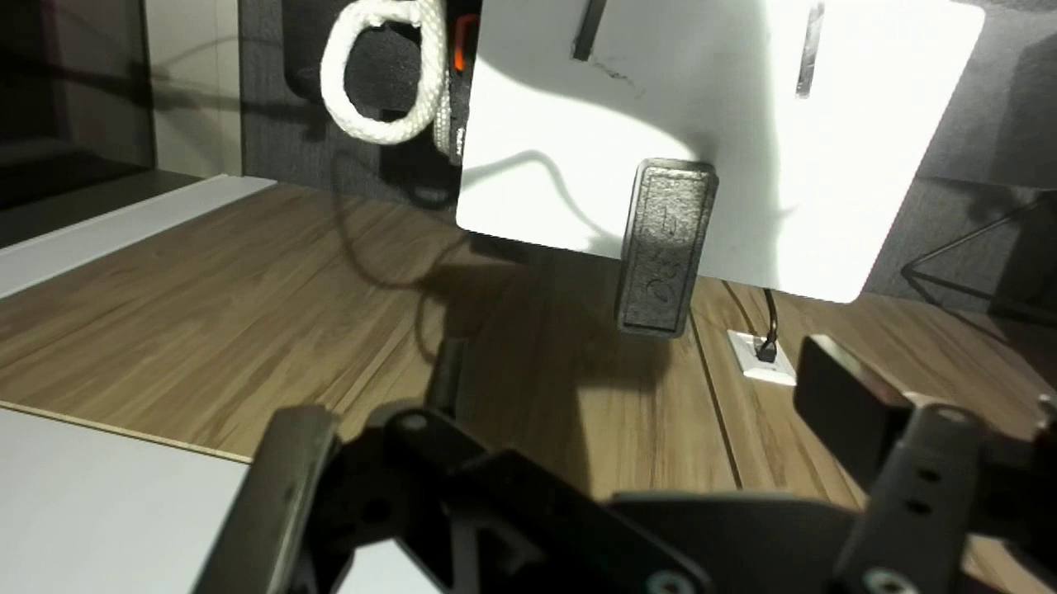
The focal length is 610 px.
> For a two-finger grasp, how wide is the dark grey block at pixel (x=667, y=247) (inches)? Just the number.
2.1
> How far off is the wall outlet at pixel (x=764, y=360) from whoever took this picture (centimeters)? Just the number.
93.3
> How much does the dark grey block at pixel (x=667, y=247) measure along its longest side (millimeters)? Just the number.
126
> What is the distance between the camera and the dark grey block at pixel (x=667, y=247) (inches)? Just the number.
16.4
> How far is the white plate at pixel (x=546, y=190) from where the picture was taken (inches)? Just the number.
17.4
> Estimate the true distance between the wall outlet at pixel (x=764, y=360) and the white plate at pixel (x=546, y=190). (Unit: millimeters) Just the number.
628
